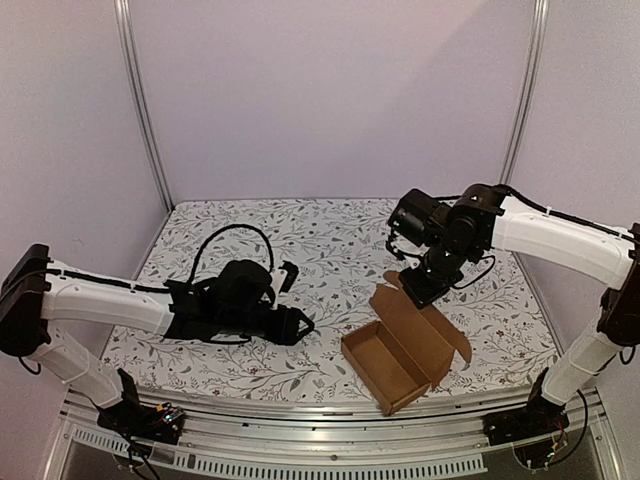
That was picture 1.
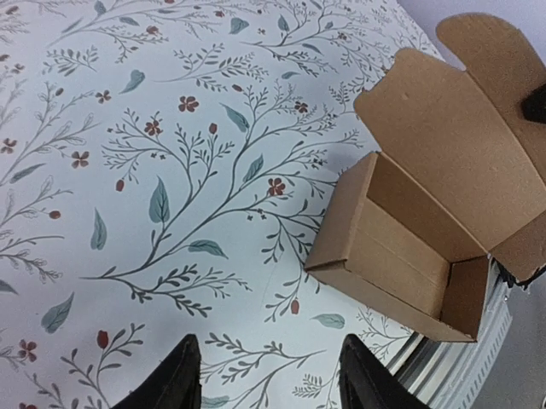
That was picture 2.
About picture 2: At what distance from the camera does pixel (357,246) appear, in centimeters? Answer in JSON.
{"result_cm": 23.6}

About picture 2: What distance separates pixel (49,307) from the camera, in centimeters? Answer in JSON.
{"result_cm": 13.6}

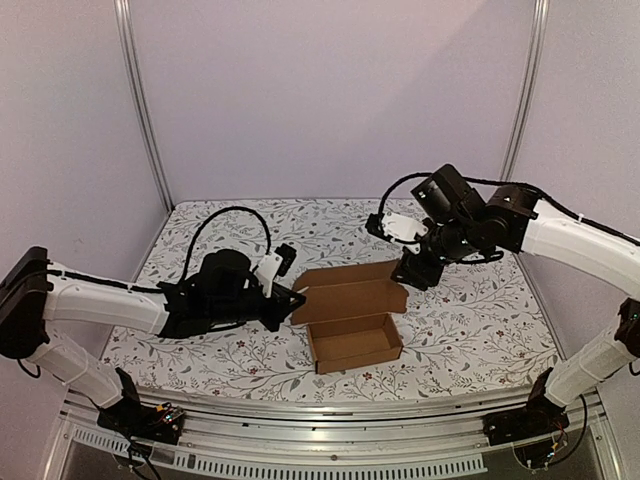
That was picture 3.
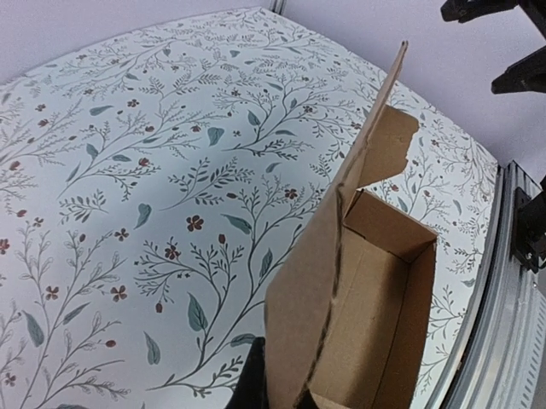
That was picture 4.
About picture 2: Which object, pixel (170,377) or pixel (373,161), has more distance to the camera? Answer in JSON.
{"result": "pixel (373,161)"}

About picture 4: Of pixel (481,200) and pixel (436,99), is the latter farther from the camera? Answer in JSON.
{"result": true}

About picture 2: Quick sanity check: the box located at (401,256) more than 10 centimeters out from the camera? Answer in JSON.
{"result": true}

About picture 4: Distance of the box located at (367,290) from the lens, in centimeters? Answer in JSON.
{"result_cm": 25.2}

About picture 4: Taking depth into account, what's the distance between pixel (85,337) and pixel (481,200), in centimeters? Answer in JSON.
{"result_cm": 53.7}

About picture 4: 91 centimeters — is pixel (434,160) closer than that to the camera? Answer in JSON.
{"result": true}

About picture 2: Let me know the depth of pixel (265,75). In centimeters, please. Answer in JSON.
{"result_cm": 25.7}

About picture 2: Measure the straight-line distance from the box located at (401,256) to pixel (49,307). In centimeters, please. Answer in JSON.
{"result_cm": 28.7}

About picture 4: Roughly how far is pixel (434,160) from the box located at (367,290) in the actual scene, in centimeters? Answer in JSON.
{"result_cm": 27.7}

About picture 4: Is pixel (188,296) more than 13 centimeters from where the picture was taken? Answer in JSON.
{"result": true}

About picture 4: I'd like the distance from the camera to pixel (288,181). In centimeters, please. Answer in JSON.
{"result_cm": 31.4}

